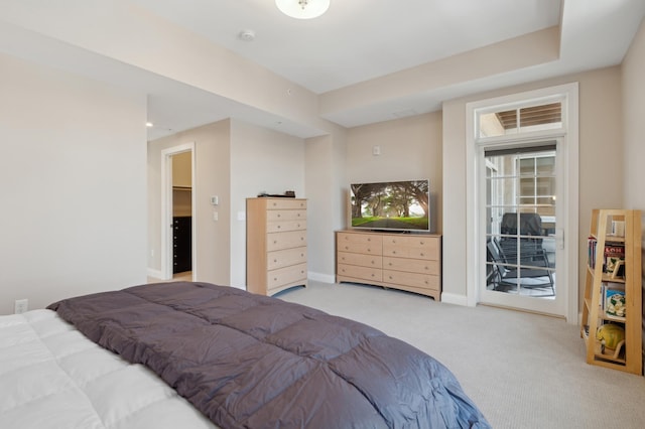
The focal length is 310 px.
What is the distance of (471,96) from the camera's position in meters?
3.66

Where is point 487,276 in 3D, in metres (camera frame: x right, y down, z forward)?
(1.99, 0.75, 3.78)

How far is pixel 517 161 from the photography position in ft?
11.6

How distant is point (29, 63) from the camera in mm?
2414

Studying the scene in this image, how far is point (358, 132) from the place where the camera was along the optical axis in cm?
508

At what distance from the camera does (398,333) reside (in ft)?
9.64

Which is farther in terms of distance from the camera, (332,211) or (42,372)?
(332,211)

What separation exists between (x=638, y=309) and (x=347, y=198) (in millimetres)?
3557

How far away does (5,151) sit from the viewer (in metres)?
2.29

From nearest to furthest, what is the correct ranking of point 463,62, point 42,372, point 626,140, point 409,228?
1. point 42,372
2. point 626,140
3. point 463,62
4. point 409,228

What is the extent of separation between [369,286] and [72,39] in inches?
163

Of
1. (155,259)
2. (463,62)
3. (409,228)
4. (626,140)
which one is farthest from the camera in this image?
(155,259)

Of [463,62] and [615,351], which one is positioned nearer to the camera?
[615,351]

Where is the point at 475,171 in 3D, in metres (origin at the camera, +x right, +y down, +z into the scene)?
(1.80, -0.50, 3.69)

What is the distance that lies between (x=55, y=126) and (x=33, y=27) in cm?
75

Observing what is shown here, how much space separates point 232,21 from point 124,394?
2.86 m

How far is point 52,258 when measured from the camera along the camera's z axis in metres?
2.51

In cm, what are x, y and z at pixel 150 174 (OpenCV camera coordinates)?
(-284, -66, 518)

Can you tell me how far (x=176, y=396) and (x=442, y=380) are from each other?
3.05 feet

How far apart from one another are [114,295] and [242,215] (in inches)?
92.5

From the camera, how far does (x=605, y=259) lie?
242cm

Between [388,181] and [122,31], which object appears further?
[388,181]

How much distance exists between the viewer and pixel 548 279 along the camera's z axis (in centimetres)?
340
